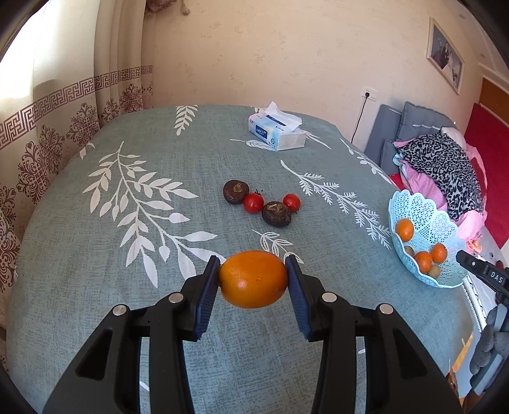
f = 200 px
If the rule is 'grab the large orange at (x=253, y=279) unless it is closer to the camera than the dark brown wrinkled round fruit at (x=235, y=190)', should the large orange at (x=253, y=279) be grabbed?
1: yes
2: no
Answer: 2: no
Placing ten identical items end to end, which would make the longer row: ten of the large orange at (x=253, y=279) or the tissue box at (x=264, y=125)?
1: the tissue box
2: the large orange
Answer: 1: the tissue box
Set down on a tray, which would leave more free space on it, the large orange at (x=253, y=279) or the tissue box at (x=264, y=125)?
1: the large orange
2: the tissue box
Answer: 1: the large orange
